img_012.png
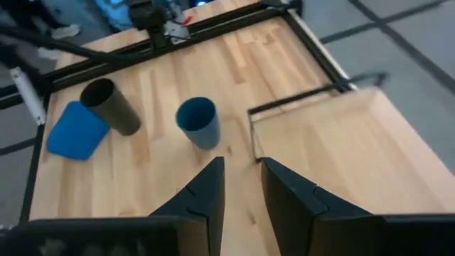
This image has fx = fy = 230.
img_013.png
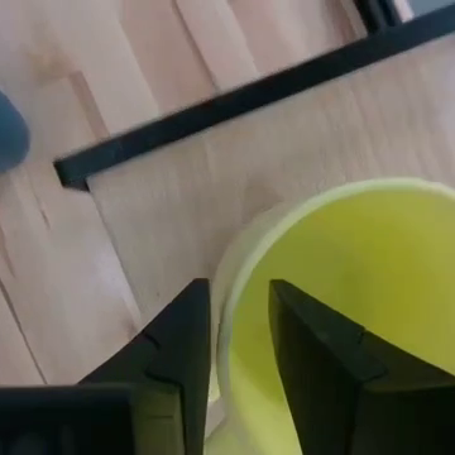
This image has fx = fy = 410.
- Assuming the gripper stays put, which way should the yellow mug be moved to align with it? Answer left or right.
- left
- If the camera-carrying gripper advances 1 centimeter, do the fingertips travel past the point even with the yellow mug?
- no
